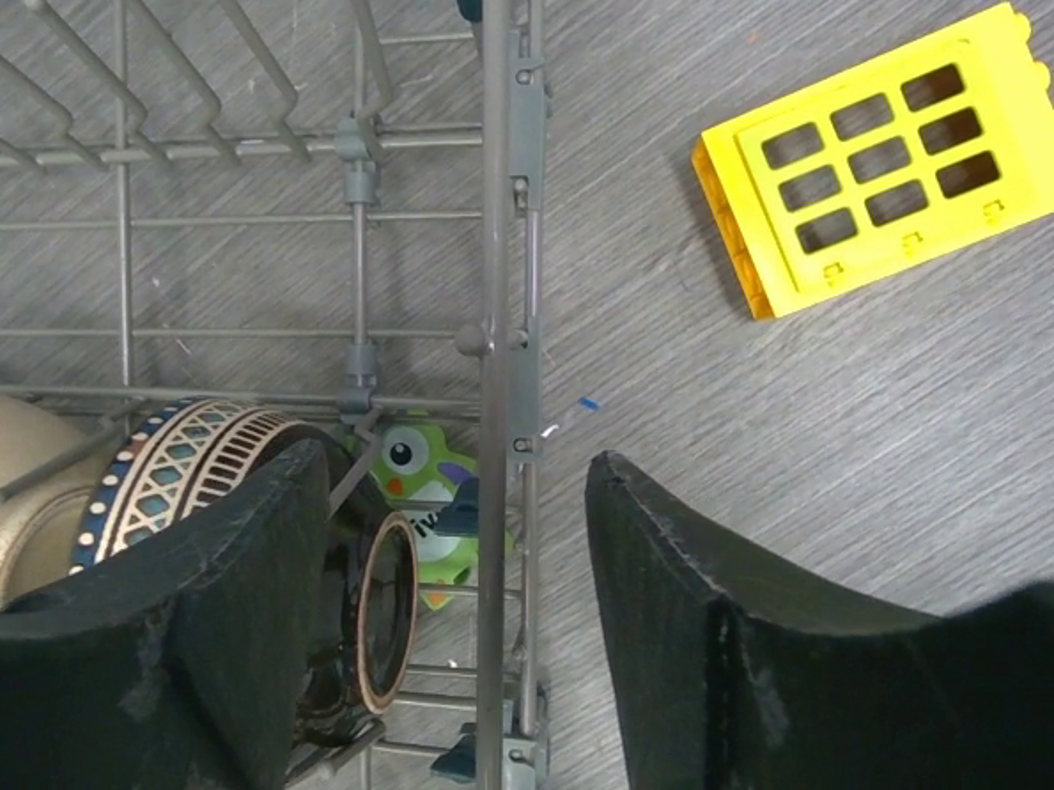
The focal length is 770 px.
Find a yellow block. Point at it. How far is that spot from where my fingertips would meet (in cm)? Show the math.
Where the fingertips would meet: pixel (455, 467), depth ~ 14.9 cm
Yellow block: pixel (904, 160), depth ~ 23.0 cm
Forward = object depth - fingertip depth = 23.0 - 14.9 = 8.1 cm
Right of the fingertips ~ 13.4 cm
Down from the fingertips ~ -8.3 cm
Straight-line distance = sqrt(forward**2 + right**2 + down**2) = sqrt(8.1**2 + 13.4**2 + (-8.3)**2) = 17.7 cm
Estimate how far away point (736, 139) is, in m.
0.238
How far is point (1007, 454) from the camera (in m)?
0.259
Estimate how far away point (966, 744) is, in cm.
4.2
